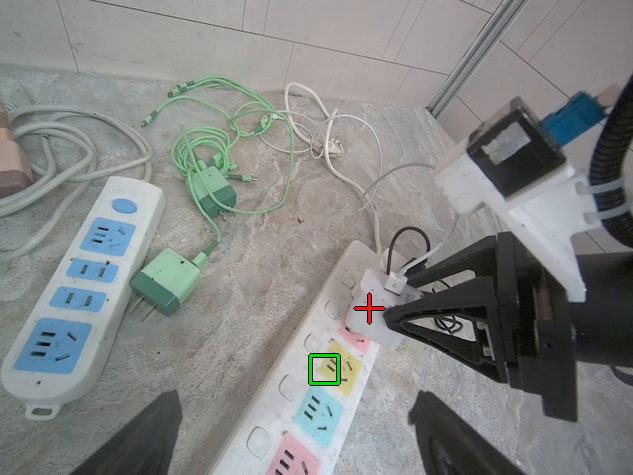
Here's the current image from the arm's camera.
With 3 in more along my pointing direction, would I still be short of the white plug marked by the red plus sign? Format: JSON {"answer": true}
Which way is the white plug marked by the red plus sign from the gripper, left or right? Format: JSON {"answer": "right"}
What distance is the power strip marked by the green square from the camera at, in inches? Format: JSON {"answer_in": 9.1}
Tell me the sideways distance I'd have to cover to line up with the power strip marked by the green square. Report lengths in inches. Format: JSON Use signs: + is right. {"right_in": 0.9}
